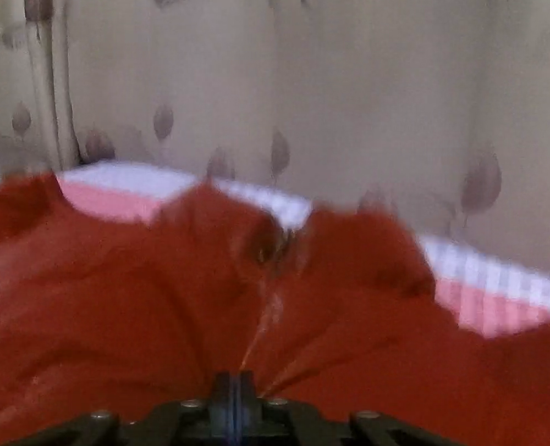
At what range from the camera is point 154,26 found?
53.6 centimetres

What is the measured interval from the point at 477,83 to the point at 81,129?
650 mm

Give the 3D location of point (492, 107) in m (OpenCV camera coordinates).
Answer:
(0.213, -0.119, 0.345)

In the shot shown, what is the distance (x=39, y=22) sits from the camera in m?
0.59

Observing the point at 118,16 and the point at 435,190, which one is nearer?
the point at 435,190

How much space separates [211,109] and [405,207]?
0.28 m

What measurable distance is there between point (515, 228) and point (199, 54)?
0.44 metres

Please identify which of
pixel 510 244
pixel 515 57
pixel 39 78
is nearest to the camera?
pixel 515 57

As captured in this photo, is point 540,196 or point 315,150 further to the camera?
point 315,150

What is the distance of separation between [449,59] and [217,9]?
0.955ft

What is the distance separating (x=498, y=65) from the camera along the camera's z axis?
1.067 ft

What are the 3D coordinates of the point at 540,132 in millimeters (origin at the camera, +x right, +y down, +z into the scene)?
(260, -97, 326)

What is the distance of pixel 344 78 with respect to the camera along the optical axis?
1.376 ft

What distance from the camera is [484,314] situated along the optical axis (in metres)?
0.34

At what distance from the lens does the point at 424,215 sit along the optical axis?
1.404 feet

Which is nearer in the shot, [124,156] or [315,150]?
[315,150]

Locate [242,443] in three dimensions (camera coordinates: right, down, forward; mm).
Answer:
(-7, 51, 84)

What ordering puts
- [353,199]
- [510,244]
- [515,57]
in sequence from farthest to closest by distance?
[353,199] → [510,244] → [515,57]

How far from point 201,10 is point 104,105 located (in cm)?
26.3

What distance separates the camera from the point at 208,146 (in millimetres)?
562

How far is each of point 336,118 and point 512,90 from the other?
198mm

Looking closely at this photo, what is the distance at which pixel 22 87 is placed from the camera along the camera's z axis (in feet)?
2.22

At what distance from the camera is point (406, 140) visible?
1.345 feet
